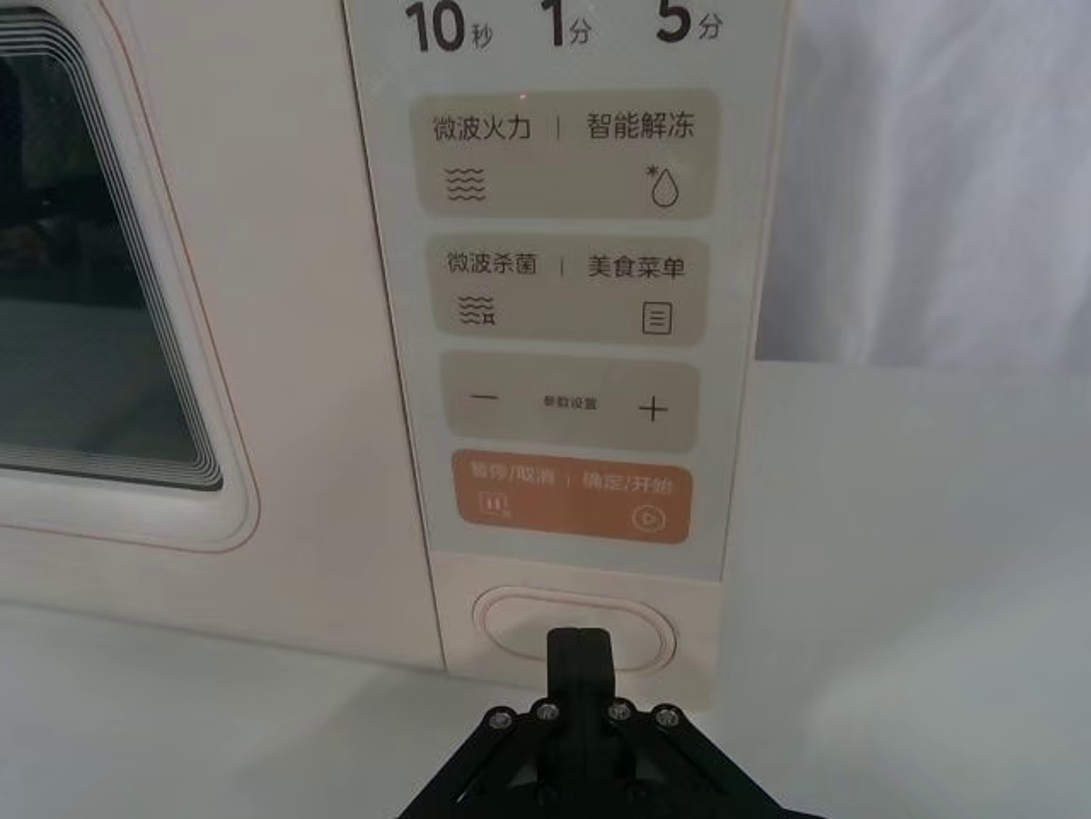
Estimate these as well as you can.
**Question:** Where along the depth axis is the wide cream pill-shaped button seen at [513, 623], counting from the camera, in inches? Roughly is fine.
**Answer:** The depth is 8 in.

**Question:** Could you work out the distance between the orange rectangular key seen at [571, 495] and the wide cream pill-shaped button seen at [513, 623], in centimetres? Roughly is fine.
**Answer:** Estimated: 5 cm.

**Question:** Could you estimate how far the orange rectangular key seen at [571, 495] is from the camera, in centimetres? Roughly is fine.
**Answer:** About 16 cm.

